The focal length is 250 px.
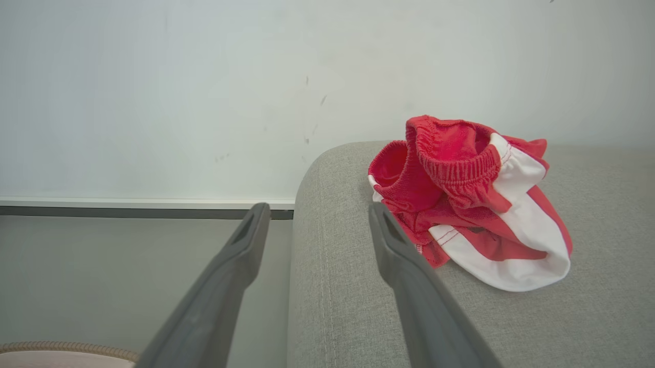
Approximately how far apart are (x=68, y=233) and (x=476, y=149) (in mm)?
936

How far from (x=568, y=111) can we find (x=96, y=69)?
967 millimetres

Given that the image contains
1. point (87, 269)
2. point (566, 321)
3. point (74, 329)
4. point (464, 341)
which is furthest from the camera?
point (87, 269)

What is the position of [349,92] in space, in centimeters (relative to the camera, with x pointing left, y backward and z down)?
(-4.2, -48.8, -22.0)

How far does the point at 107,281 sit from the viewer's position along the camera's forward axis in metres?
0.554

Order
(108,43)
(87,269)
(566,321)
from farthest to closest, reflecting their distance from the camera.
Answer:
1. (87,269)
2. (108,43)
3. (566,321)

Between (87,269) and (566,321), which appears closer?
(566,321)

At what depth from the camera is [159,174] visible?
0.601 metres

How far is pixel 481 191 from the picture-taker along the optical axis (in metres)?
0.171

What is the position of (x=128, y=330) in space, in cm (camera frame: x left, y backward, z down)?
(41.0, -48.6, 26.2)

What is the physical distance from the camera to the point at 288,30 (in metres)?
0.416

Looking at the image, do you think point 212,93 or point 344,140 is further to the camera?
point 344,140

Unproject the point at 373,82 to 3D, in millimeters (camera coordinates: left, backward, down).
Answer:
(-88, -476, -236)

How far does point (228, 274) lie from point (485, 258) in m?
0.208

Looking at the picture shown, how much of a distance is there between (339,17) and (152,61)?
346mm

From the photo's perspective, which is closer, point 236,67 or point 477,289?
point 477,289

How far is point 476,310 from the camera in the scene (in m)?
0.190

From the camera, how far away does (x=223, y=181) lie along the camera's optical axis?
24.39 inches

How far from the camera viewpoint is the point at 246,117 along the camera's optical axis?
0.514 m

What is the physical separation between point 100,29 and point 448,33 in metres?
0.606

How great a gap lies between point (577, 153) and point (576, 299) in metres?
0.314

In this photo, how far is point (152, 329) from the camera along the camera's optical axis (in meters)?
0.493

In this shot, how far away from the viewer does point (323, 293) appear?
9.38 inches
